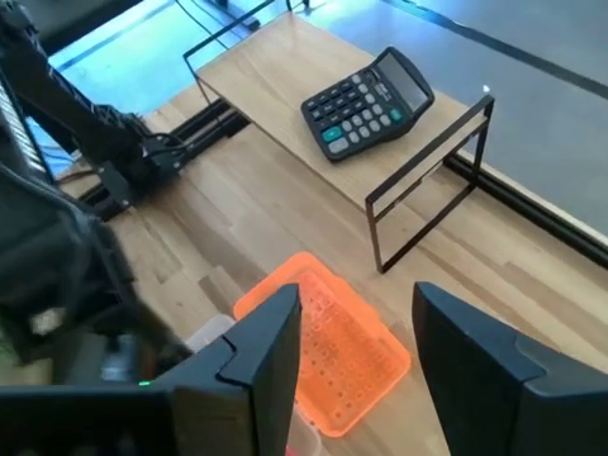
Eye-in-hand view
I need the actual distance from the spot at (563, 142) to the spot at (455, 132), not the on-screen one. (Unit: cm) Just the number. 148.8
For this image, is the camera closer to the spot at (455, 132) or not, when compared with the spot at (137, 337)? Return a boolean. False
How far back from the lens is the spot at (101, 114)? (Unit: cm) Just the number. 61.4
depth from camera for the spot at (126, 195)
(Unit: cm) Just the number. 73.4
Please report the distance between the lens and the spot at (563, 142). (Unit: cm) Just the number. 162.7
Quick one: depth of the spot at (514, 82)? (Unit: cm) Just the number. 185.7
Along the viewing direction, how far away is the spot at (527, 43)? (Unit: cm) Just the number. 197.5
